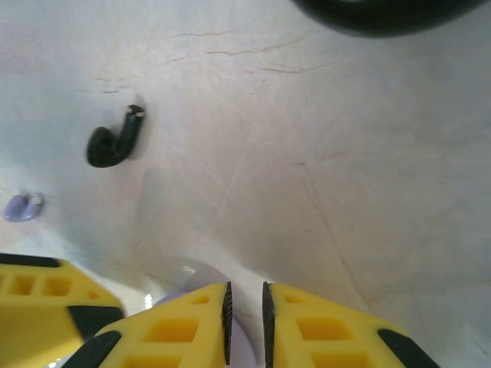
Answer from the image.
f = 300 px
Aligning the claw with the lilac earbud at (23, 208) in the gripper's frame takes 13.6cm left and 2.1cm down.
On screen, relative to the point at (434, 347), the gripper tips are higher.
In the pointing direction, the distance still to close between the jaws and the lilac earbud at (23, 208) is 8.9cm.
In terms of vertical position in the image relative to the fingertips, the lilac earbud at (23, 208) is further up.
